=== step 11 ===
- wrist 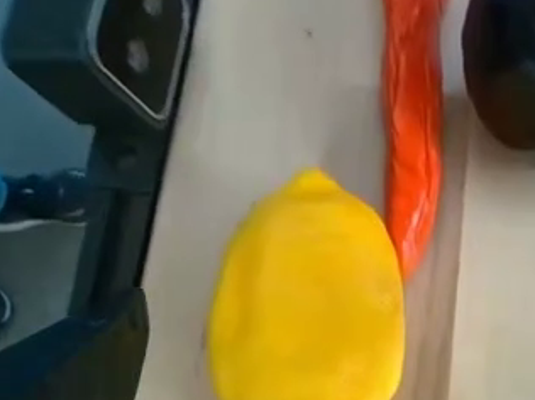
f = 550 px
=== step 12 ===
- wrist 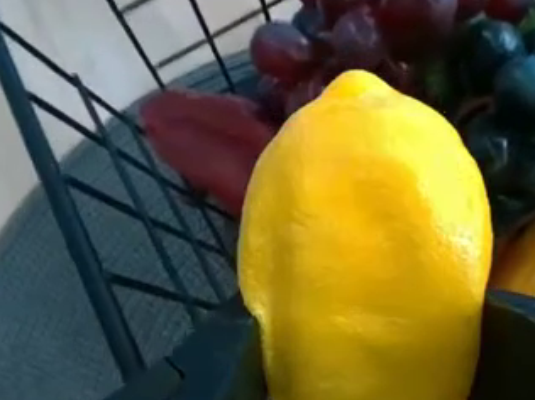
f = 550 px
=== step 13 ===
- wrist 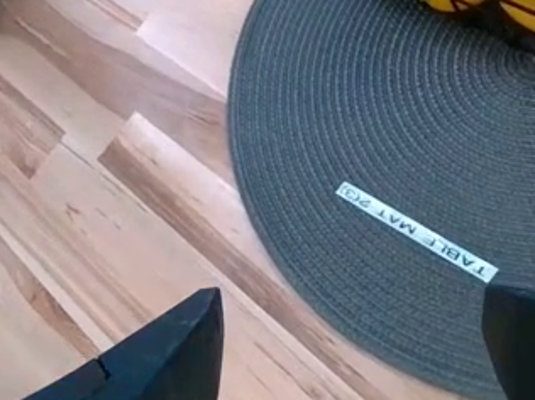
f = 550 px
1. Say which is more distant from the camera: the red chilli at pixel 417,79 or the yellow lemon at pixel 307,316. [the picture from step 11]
Looks like the red chilli.
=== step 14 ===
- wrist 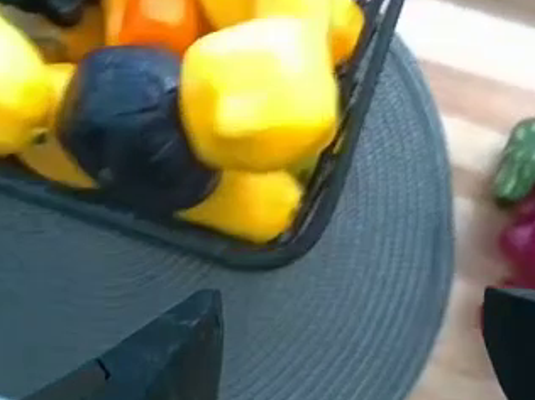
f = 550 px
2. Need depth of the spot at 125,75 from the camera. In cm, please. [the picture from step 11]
The depth is 15.6 cm.
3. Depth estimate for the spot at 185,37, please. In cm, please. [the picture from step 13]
I'd say 40.0 cm.
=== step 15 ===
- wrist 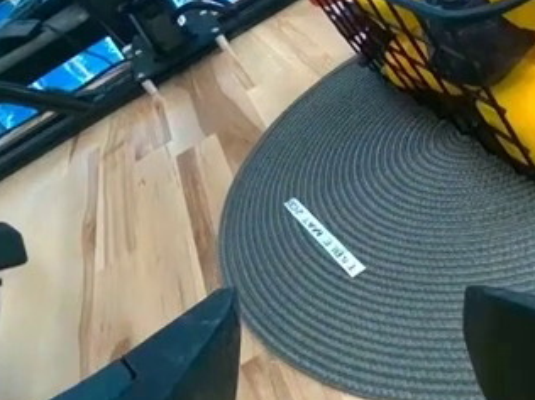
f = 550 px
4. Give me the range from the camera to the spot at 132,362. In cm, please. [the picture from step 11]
Maybe 9.9 cm.
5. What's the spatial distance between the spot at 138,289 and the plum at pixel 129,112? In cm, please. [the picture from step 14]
About 12.6 cm.
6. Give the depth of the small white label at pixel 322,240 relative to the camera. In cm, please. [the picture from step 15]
The small white label at pixel 322,240 sits about 33.7 cm away.
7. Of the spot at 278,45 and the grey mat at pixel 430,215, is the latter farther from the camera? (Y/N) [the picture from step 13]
N
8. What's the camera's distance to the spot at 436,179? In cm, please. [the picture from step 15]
About 32.7 cm from the camera.
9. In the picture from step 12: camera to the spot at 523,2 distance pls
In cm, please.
Roughly 16.8 cm.
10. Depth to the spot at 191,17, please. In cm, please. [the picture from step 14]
Close to 23.1 cm.
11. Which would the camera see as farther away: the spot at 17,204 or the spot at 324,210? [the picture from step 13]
It's the spot at 17,204.
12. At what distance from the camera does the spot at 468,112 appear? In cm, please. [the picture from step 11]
Its depth is about 16.7 cm.
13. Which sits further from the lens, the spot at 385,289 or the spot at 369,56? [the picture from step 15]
the spot at 369,56
